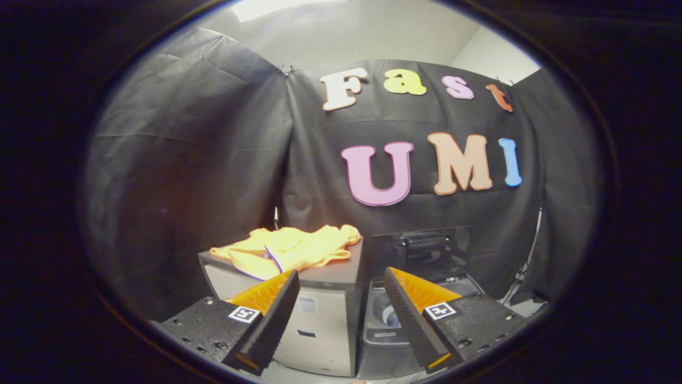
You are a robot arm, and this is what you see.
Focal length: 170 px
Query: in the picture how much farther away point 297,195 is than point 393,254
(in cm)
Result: 27.4
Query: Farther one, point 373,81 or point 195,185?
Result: point 373,81
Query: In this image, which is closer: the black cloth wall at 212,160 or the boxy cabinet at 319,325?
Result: boxy cabinet
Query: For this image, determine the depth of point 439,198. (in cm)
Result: 66.5
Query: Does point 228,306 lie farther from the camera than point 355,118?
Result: No.
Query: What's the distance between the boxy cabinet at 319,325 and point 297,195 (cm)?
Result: 63.1
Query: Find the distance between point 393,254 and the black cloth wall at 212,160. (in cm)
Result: 70.1
